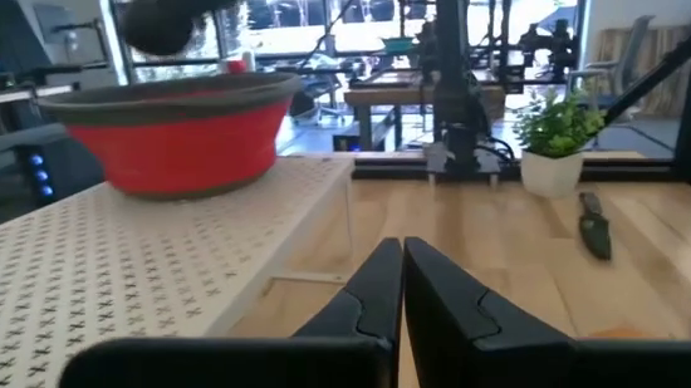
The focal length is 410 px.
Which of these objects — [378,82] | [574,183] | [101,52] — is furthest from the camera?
[101,52]

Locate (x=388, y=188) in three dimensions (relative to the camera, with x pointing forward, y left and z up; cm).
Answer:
(70.4, -7.6, 0.9)

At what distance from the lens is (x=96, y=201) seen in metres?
0.338

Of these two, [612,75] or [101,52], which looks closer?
[612,75]

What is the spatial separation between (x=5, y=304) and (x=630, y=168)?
0.796 meters

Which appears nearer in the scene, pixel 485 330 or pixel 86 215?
pixel 485 330

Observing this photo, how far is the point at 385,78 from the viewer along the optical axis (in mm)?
2268

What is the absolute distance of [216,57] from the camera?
462.7 cm

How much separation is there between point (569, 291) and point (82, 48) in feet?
16.556

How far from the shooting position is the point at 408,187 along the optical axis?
704 mm

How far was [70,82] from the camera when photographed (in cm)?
370.6

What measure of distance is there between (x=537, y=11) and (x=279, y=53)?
2.609 meters

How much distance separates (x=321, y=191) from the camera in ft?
1.060

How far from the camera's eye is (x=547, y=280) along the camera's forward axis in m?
0.416

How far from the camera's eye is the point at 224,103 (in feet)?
0.871

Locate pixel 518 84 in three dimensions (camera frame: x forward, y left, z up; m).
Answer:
(2.099, -0.921, 0.583)

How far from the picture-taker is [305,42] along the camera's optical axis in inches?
170.63

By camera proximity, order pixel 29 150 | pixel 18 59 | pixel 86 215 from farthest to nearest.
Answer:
1. pixel 18 59
2. pixel 29 150
3. pixel 86 215

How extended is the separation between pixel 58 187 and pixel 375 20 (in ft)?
10.178

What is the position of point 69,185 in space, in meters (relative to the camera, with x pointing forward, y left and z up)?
(3.254, 2.131, 0.070)

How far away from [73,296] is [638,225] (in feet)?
1.969

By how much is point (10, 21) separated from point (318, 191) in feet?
14.052

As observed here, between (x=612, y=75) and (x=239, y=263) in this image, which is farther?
(x=612, y=75)
